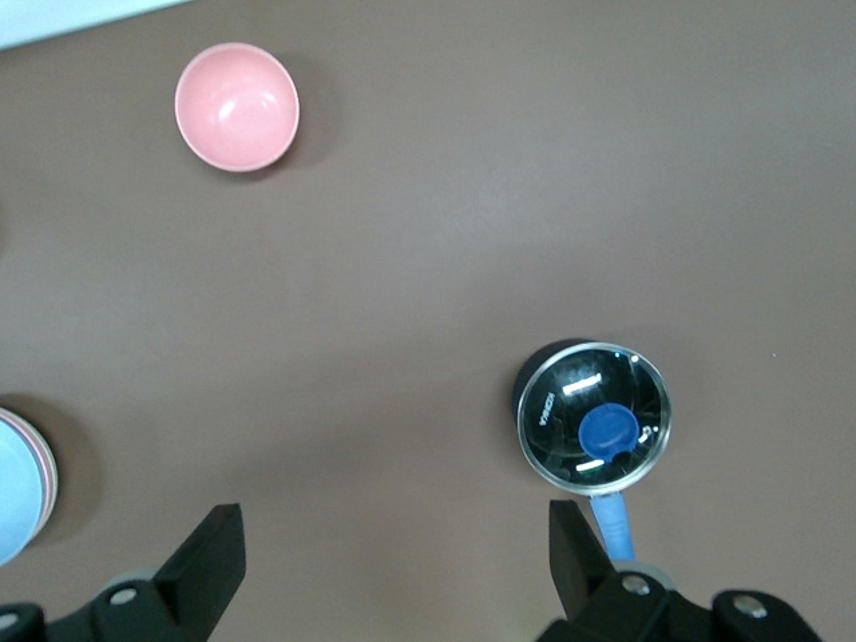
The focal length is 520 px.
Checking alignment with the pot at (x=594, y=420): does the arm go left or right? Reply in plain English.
Right!
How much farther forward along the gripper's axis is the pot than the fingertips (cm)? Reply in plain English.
Approximately 36 cm.
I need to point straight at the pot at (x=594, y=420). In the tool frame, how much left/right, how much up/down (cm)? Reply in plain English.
Move 18 cm right and 8 cm down.
